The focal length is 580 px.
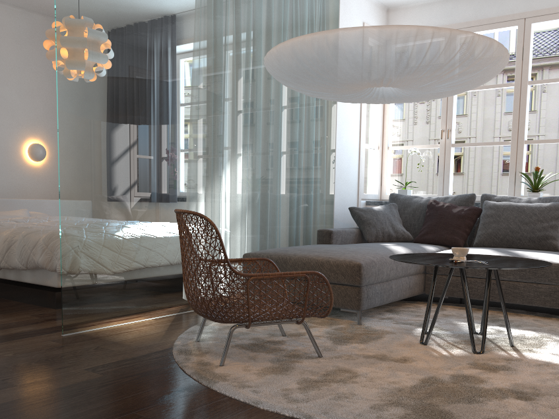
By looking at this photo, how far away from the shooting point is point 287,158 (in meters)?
4.89

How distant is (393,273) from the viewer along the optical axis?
393 centimetres

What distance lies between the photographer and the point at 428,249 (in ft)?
15.0

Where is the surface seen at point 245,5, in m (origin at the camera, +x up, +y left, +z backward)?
(1.48, 0.25, -4.43)

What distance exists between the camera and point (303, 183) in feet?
16.7

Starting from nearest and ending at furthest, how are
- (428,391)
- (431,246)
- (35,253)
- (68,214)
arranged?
(428,391) → (68,214) → (35,253) → (431,246)

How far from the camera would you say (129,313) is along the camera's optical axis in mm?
3582

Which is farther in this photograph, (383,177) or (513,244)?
(383,177)

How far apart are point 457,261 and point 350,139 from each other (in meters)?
2.93

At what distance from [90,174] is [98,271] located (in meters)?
0.55

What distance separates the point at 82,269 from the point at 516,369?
7.72 ft

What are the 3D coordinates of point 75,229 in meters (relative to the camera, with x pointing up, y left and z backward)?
(-0.11, 1.14, -3.28)

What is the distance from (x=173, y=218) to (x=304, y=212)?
5.06 ft

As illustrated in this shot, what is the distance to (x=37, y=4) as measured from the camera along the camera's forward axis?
640cm

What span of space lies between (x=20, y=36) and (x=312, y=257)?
15.1 feet

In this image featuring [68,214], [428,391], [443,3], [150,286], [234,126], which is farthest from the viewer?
[443,3]

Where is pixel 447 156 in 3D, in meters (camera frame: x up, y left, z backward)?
(0.52, -1.66, -5.84)

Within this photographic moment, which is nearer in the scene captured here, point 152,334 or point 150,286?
point 152,334

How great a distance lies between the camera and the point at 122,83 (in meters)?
3.54

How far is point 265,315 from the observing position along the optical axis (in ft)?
8.69

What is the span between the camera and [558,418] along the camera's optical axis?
1996 millimetres

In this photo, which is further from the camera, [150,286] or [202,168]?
[202,168]

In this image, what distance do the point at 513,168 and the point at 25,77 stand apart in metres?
5.17
